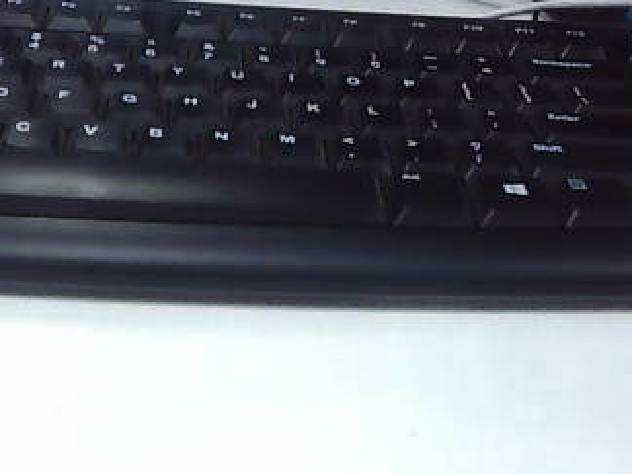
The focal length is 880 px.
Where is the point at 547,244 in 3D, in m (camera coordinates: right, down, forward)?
(0.062, 0.002, 0.245)

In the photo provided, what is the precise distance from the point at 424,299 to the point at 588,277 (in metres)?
0.04

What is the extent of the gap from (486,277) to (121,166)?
0.10m

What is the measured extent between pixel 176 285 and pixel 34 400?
0.160ft

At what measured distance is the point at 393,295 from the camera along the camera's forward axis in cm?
23.9

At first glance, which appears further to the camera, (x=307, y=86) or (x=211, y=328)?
(x=307, y=86)

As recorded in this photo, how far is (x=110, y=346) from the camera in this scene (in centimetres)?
21.8

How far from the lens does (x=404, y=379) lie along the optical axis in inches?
8.64

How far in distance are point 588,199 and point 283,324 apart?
94mm

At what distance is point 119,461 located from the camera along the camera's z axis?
0.622 ft

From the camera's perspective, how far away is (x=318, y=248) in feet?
0.77

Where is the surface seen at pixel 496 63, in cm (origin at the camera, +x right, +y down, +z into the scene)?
(6.2, -6.0, 31.8)

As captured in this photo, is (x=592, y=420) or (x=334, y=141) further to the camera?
(x=334, y=141)

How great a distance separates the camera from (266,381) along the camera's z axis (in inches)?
8.42

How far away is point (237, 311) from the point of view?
0.765ft

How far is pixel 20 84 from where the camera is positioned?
0.906 ft

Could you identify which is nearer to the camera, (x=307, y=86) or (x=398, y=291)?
(x=398, y=291)
